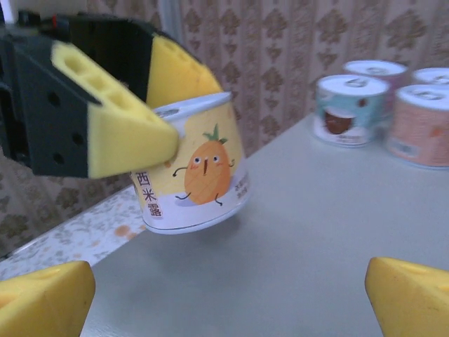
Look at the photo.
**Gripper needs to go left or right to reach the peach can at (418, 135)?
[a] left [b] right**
[b]

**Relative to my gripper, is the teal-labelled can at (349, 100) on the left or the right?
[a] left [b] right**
[b]

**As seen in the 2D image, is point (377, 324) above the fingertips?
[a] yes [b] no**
[b]

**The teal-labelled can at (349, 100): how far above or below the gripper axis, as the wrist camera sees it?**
up 1.5cm

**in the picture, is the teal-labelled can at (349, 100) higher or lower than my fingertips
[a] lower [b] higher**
[b]

